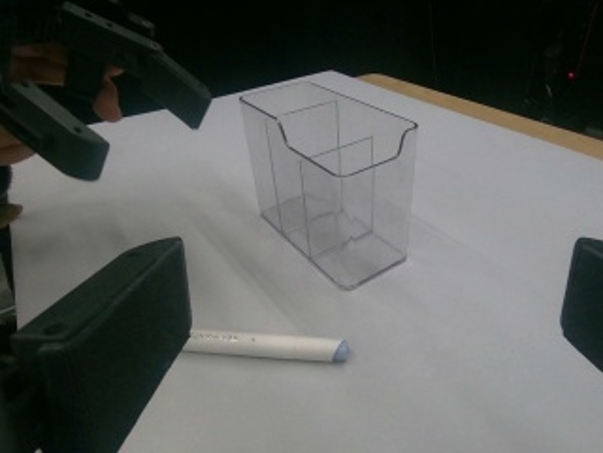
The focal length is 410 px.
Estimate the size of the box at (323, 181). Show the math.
Actual size ≈ 12.9 cm
Edge pixels: (316, 264), (331, 89)
Apparent size = √((331 − 316)² + (264 − 89)²) = 176 px
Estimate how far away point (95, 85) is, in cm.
23.2
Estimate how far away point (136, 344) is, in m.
0.067
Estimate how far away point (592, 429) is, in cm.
19.2
